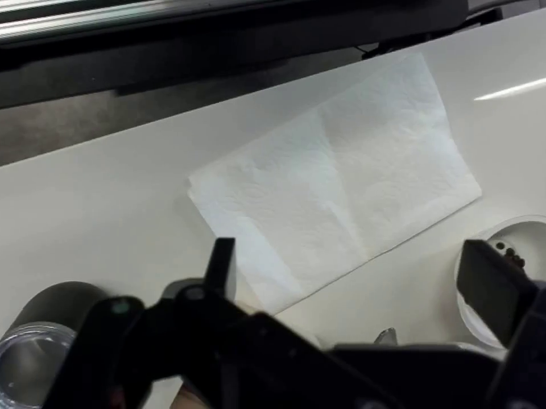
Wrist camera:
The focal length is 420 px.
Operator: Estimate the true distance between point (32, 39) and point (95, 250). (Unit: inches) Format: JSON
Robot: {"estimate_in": 8.2}
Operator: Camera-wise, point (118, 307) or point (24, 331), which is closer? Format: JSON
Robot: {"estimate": "point (118, 307)"}
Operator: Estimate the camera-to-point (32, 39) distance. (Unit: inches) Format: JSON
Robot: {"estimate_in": 14.9}
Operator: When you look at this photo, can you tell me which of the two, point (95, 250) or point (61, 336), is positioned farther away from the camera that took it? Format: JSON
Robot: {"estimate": "point (95, 250)"}
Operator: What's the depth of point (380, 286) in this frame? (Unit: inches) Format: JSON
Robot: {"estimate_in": 19.3}
